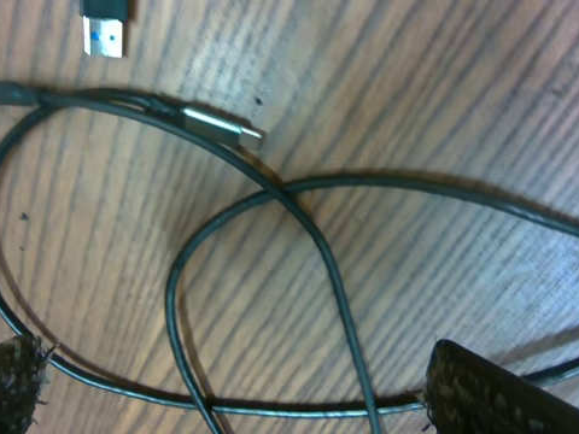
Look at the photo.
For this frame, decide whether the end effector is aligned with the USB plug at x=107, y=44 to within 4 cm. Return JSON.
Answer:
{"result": false}
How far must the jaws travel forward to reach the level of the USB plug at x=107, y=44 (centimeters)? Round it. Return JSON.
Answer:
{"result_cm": 8}
